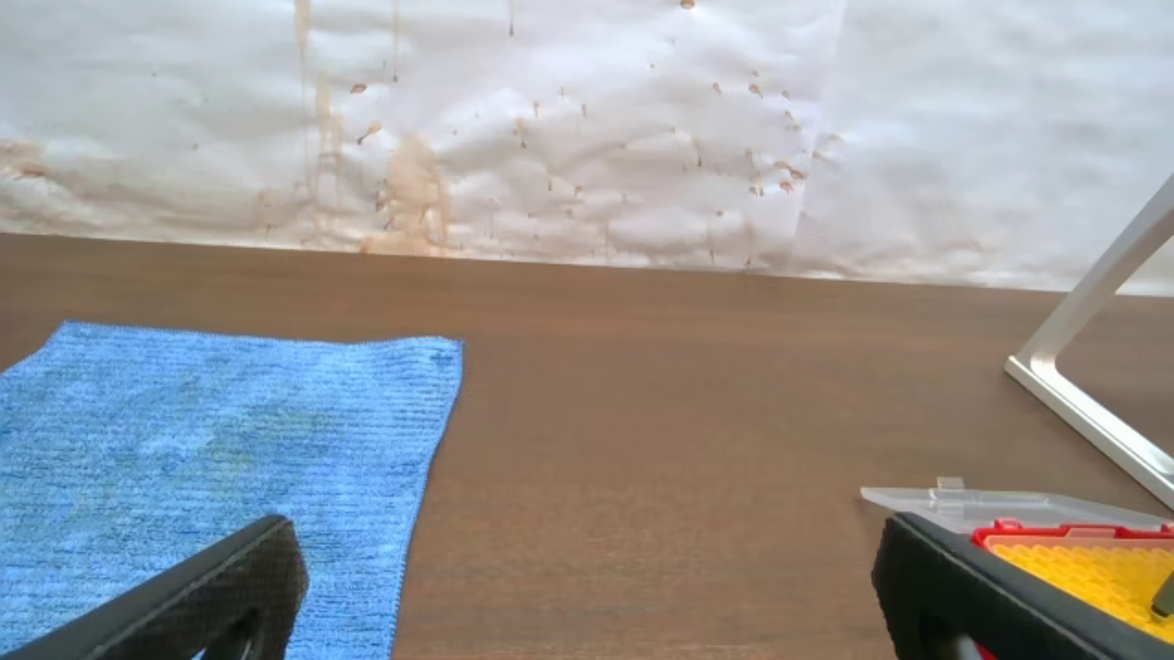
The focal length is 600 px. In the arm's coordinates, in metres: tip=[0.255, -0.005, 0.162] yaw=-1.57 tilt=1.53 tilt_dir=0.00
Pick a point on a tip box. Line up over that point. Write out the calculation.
Tip box: at (1083, 549)
Spot straight below the gripper: below the image
Gap right in the image ≈ 0.251 m
Gap up in the image ≈ 0.148 m
Image right, in the arm's axes = (cos(yaw), sin(yaw)) = (cos(-1.57), sin(-1.57)) = (0.001, -1.000)
Image up, in the arm's axes = (-sin(yaw), cos(yaw)) = (1.000, 0.001)
Move = gap right × image right + gap up × image up = 0.251 × (0.001, -1.000) + 0.148 × (1.000, 0.001) = (0.148, -0.251) m
New position = tip + move = (0.255, -0.005) + (0.148, -0.251) = (0.403, -0.256) m
Length of the move = √(0.148² + (-0.251)²) = 0.291 m
Lined up before moving (within 0.02 m)? 0.291 ≥ 0.02, so no
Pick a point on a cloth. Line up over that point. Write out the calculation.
Cloth: at (219, 457)
Spot straight below the gripper: below the image
Gap right in the image ≈ -0.202 m
Gap up in the image ≈ 0.183 m
Image right, in the arm's axes = (cos(yaw), sin(yaw)) = (cos(-1.57), sin(-1.57)) = (0.001, -1.000)
Image up, in the arm's axes = (-sin(yaw), cos(yaw)) = (1.000, 0.001)
Move = gap right × image right + gap up × image up = -0.202 × (0.001, -1.000) + 0.183 × (1.000, 0.001) = (0.183, 0.202) m
New position = tip + move = (0.255, -0.005) + (0.183, 0.202) = (0.438, 0.197) m
Length of the move = √(0.183² + 0.202²) = 0.273 m
Lined up before moving (within 0.02 m)? 0.273 ≥ 0.02, so no
